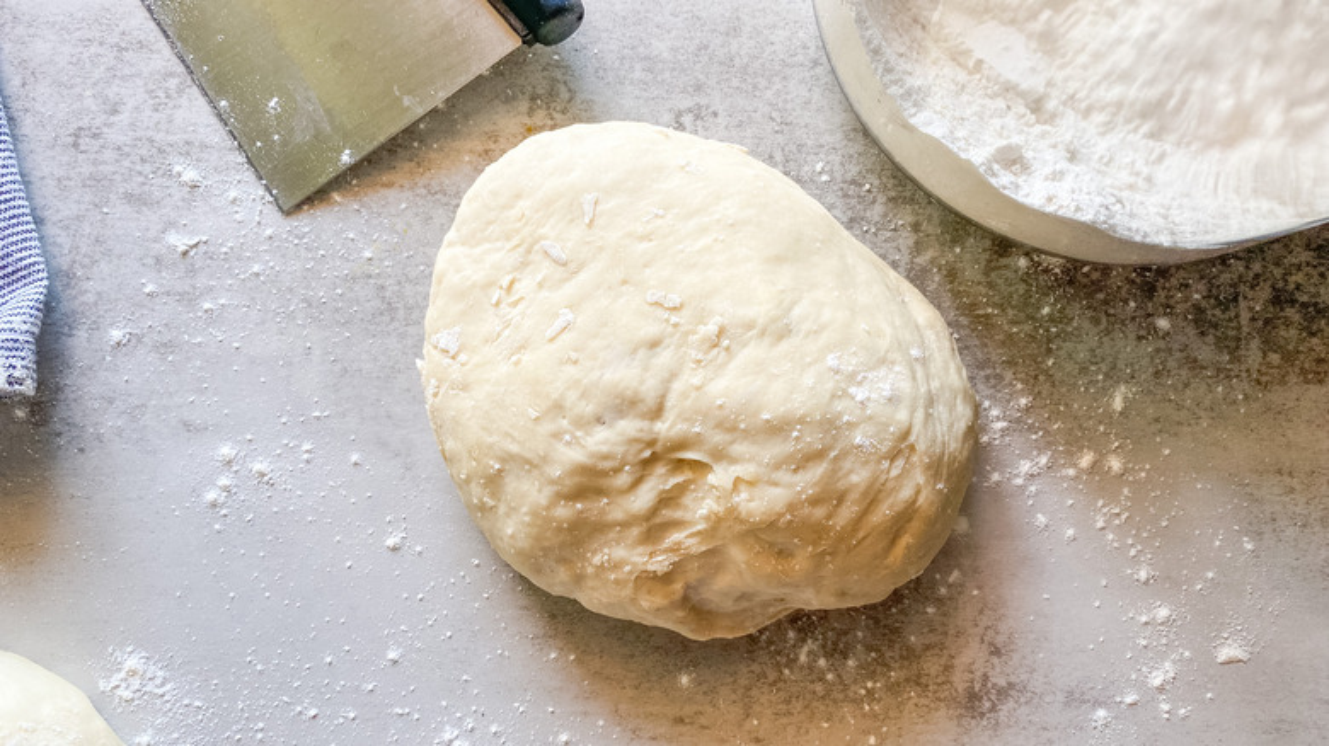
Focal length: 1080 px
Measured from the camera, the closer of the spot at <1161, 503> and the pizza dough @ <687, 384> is the pizza dough @ <687, 384>.
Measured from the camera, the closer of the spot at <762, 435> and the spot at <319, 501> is the spot at <762, 435>.
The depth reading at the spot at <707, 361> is 0.37 meters.
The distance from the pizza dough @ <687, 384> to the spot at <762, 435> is 0.03 meters.
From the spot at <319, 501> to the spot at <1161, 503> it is 0.35 meters.
